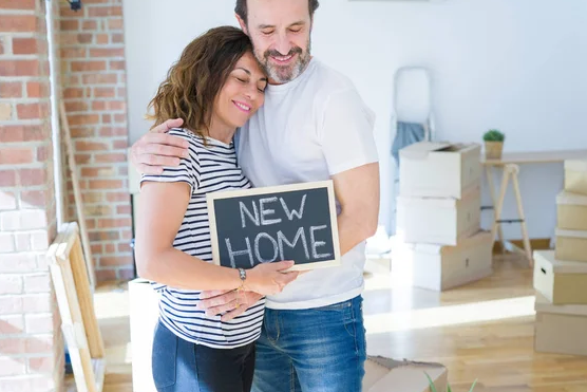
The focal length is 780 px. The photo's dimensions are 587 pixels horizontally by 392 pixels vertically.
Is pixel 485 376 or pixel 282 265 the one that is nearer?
pixel 282 265

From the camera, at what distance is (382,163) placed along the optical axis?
5892 mm

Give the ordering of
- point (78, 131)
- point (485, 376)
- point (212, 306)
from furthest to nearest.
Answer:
point (78, 131), point (485, 376), point (212, 306)

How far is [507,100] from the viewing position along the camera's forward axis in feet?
19.4

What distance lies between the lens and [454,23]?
19.0 feet

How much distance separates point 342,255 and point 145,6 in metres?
4.16

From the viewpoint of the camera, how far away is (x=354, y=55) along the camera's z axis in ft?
18.8

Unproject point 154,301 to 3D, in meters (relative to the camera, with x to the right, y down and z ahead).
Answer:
(-0.56, 0.43, 3.18)

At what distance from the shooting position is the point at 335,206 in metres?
1.66

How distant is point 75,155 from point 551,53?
358 centimetres

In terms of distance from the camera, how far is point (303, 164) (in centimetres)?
171

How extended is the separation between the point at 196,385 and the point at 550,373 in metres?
2.49

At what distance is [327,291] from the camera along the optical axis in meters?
1.71

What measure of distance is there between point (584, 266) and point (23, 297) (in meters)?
2.57

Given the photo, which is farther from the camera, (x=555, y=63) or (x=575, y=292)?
(x=555, y=63)

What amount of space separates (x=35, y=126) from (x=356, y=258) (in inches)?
58.2

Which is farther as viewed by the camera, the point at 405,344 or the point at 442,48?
the point at 442,48

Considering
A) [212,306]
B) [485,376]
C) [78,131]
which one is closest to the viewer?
[212,306]

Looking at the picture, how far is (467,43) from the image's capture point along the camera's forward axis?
229 inches

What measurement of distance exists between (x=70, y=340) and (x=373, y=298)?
7.77ft

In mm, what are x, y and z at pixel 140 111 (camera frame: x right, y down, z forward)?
(-1056, -585, 5419)

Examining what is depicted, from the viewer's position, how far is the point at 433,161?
492 centimetres

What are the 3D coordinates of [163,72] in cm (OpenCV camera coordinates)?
(-92, -87, 550)
